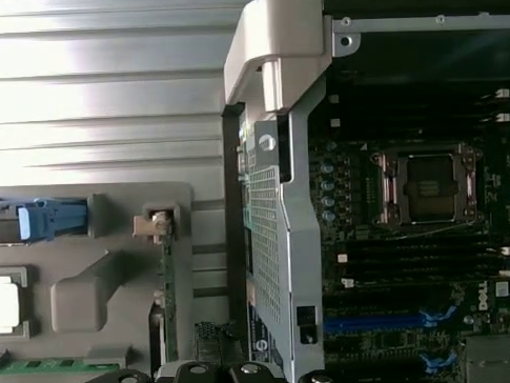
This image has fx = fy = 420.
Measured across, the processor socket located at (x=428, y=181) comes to nine centimetres.
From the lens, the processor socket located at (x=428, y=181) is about thirty-six centimetres away.
